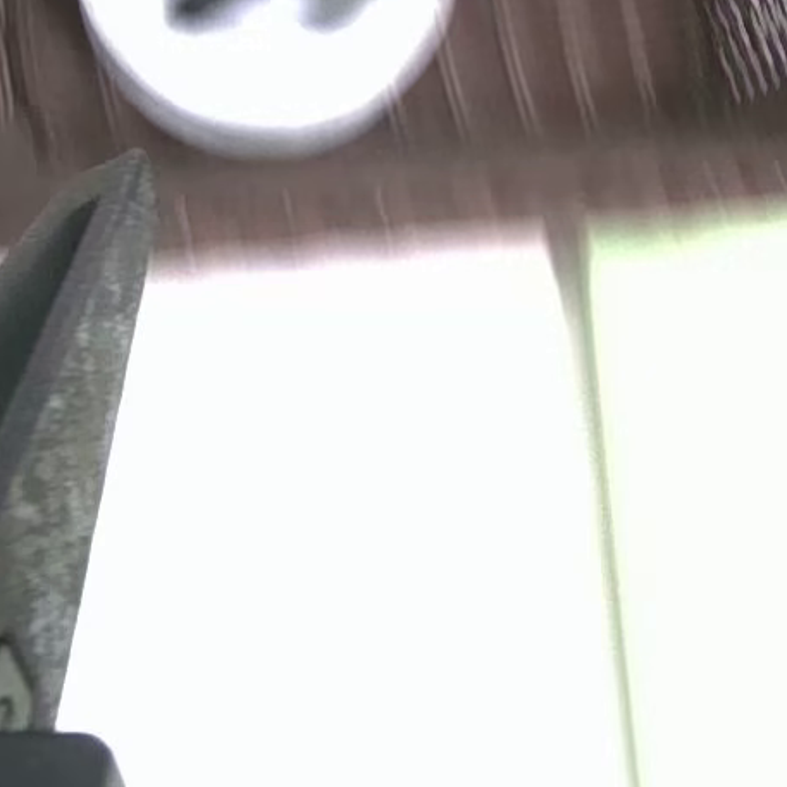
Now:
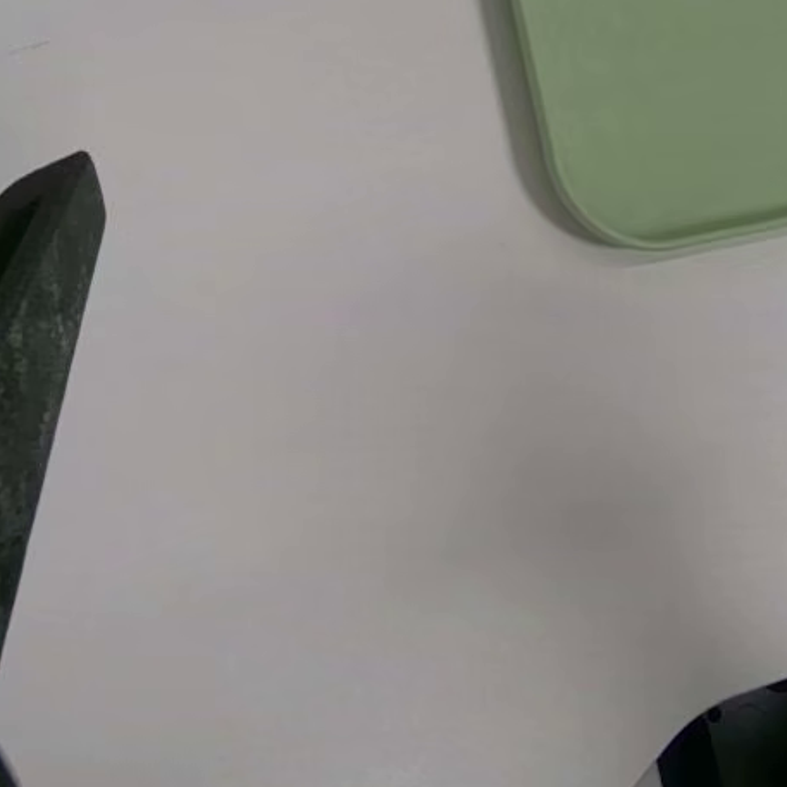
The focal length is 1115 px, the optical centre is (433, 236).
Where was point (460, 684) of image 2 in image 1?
out of view
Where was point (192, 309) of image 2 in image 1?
out of view
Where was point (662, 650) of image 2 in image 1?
out of view
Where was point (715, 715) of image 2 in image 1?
out of view
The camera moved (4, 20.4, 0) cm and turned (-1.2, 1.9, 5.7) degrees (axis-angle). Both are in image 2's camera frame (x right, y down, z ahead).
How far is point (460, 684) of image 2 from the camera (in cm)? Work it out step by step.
Same point in image 1: out of view, so can't triangulate
Estimated depth: about 32.5 cm
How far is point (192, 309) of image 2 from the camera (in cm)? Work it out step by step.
Same point in image 1: out of view, so can't triangulate
Estimated depth: about 32.2 cm
